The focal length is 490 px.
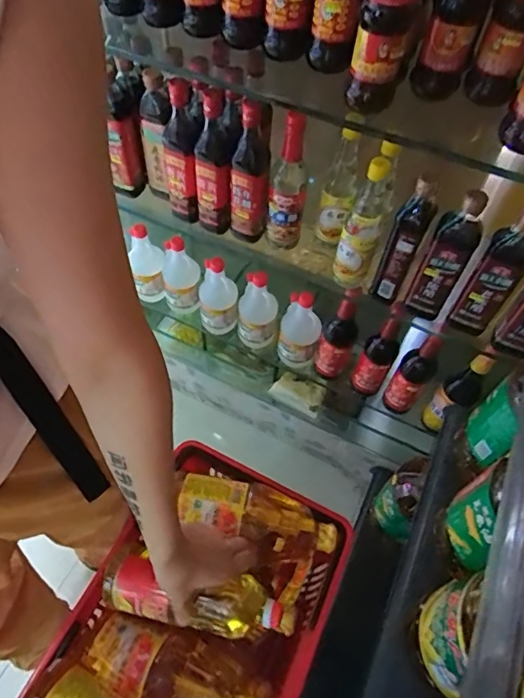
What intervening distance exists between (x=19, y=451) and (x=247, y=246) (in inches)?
39.99

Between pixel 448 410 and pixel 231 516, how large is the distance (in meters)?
0.518

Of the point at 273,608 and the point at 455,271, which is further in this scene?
the point at 455,271

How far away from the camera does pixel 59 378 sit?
1.599ft

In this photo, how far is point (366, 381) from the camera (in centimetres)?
109.0

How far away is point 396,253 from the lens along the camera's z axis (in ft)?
2.554

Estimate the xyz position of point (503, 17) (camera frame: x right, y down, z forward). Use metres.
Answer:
(0.284, -0.390, 0.570)

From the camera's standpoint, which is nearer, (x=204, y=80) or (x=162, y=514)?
(x=162, y=514)

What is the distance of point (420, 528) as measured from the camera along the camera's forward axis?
88.8 cm

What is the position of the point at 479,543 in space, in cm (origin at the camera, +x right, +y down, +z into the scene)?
(29.2, 26.0, 66.5)

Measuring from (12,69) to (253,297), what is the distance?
33.61 inches

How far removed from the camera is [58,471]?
0.534m

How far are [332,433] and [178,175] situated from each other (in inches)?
31.85

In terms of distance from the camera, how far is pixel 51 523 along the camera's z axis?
59.3 centimetres

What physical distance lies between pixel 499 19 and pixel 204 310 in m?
0.782

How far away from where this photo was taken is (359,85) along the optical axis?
0.602 metres

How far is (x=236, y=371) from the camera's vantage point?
4.380ft

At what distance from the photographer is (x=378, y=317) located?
1.100m

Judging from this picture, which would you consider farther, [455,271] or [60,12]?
[455,271]

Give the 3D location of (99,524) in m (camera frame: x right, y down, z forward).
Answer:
(-0.225, 0.243, 0.677)

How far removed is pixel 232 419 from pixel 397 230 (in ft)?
3.334

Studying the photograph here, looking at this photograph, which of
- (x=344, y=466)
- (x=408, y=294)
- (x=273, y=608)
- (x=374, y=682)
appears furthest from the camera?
(x=344, y=466)

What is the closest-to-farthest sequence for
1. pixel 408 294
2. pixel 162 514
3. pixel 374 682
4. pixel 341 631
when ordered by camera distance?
pixel 162 514, pixel 374 682, pixel 408 294, pixel 341 631
